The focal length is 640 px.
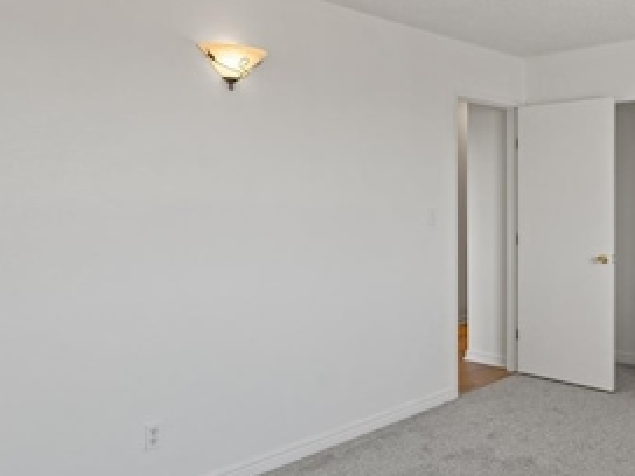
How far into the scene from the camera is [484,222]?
5.10 metres

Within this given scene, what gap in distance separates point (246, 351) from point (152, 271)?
619 mm

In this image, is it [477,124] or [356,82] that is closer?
[356,82]

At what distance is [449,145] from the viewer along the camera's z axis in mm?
4122

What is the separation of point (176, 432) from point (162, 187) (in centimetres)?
109

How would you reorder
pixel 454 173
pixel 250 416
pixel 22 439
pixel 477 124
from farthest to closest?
pixel 477 124 > pixel 454 173 > pixel 250 416 > pixel 22 439

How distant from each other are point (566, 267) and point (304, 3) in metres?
2.53

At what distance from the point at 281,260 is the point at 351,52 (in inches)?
48.8

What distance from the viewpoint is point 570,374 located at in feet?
14.4

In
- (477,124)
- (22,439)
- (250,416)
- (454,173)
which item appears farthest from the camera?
(477,124)

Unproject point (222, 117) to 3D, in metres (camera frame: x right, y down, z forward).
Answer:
(-0.41, -0.57, 3.12)

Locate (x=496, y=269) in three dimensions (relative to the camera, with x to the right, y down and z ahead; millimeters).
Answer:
(1446, 251, 4986)

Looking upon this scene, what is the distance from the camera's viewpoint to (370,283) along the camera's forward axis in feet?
12.3

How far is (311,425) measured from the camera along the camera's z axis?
11.5 ft

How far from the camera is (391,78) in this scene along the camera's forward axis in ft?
12.5

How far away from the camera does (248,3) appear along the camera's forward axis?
3193 millimetres

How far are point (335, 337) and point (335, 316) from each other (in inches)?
4.5

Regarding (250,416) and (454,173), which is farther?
(454,173)

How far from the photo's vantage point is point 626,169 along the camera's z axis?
4916mm

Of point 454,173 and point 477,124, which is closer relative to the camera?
point 454,173

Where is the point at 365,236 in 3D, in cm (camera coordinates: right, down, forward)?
(30, -1, 371)

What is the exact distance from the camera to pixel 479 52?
4340 millimetres

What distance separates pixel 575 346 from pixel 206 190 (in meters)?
2.83
